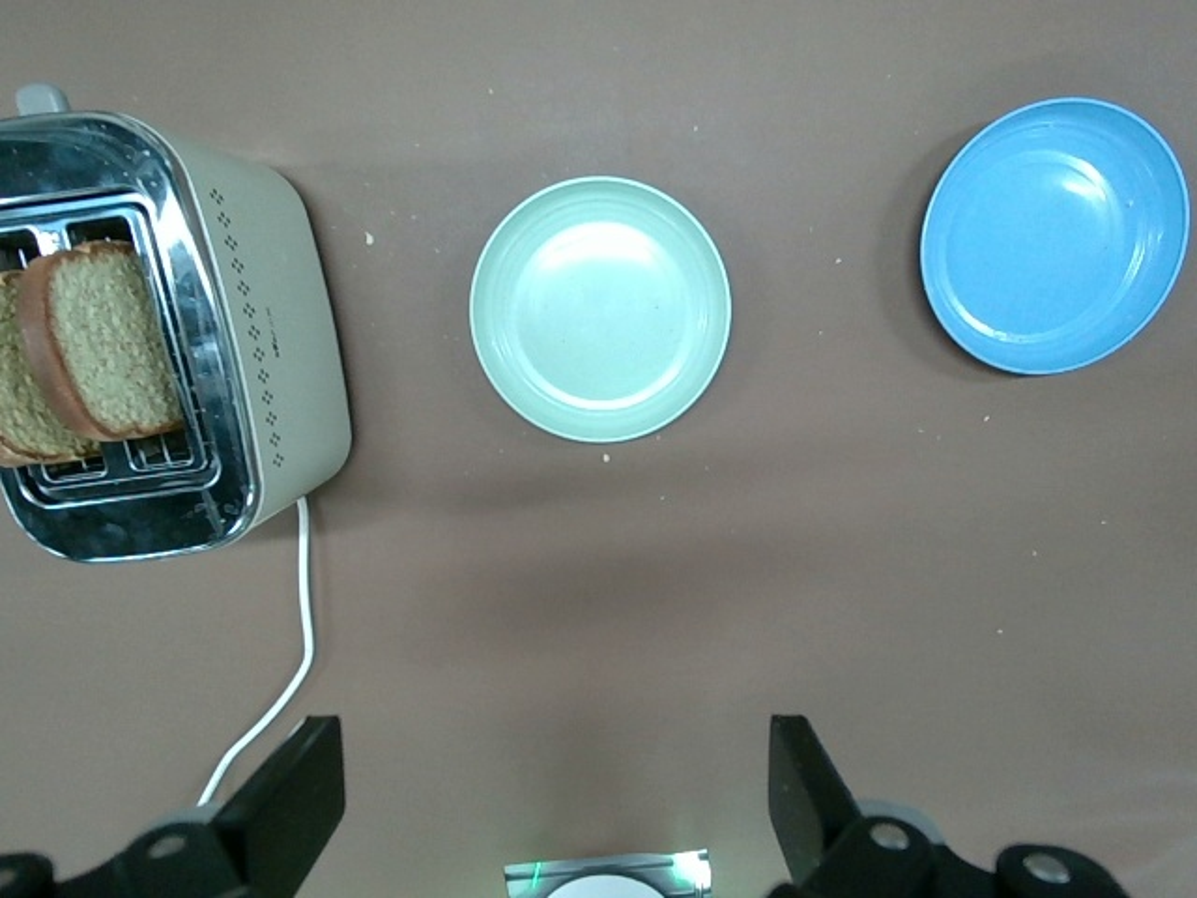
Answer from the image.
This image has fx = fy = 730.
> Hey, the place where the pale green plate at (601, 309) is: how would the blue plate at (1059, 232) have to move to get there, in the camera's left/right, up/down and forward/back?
left 0.349 metres / down 0.056 metres / forward 0.019 metres
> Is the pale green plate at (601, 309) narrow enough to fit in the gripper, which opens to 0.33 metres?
yes
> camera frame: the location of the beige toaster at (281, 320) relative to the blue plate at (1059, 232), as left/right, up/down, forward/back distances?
left 0.559 metres / down 0.082 metres / back 0.075 metres
